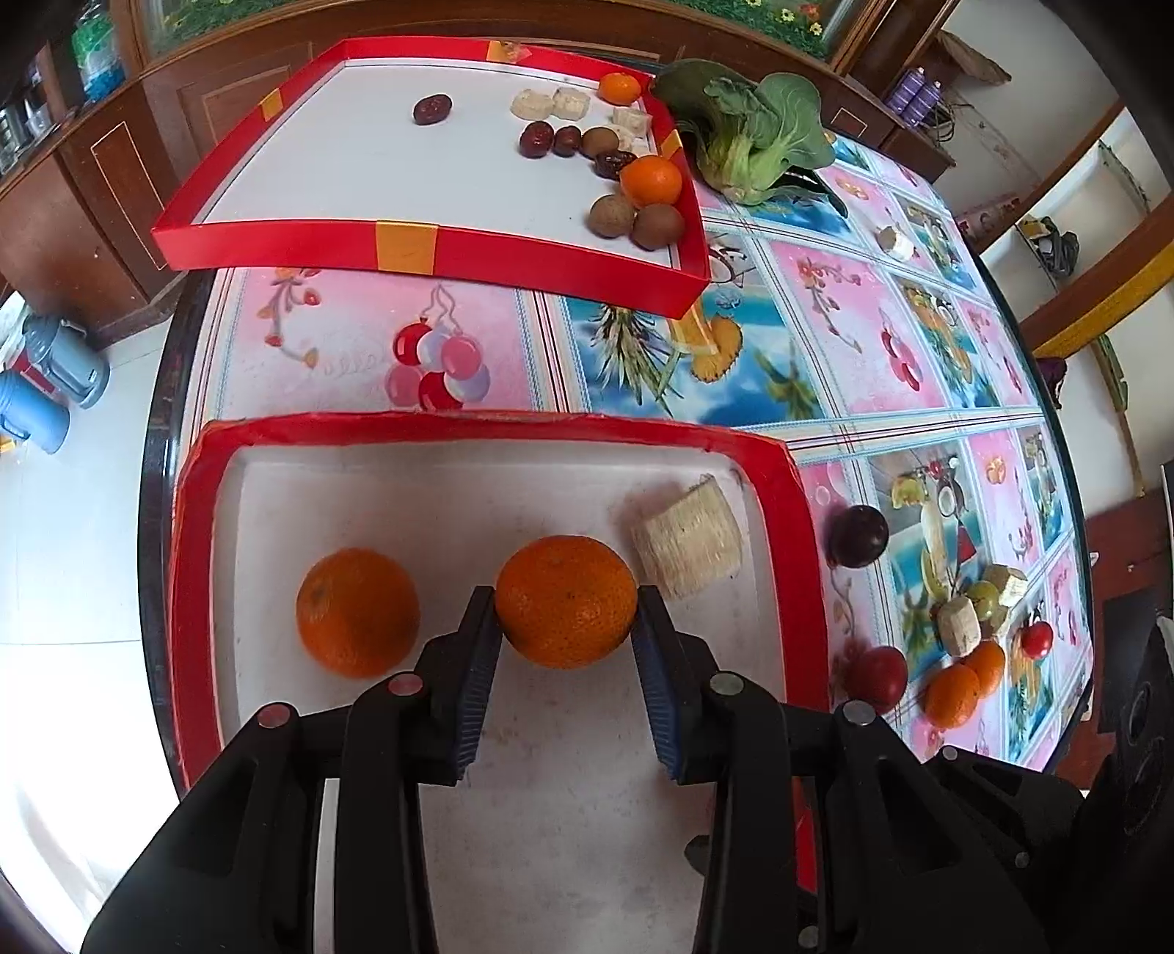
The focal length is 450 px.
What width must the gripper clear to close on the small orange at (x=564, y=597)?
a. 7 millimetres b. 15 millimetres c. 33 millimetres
c. 33 millimetres
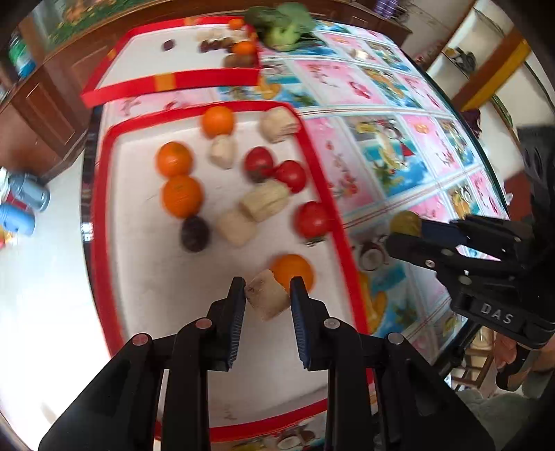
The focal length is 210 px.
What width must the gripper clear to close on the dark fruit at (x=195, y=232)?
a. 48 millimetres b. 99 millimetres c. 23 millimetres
c. 23 millimetres
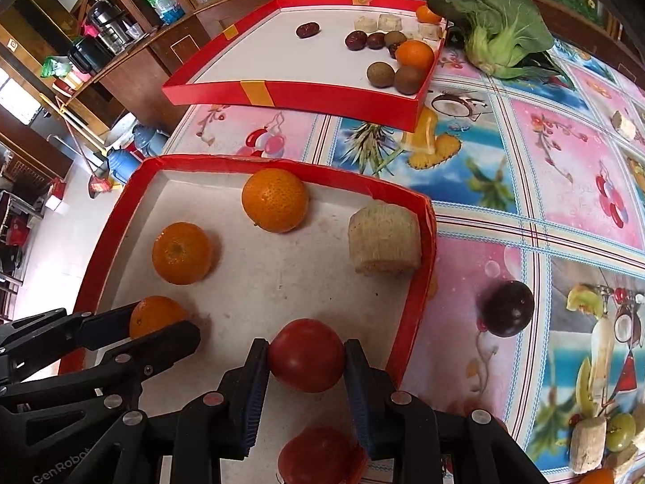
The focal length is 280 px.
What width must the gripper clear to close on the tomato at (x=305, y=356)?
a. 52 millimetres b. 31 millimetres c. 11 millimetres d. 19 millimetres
b. 31 millimetres
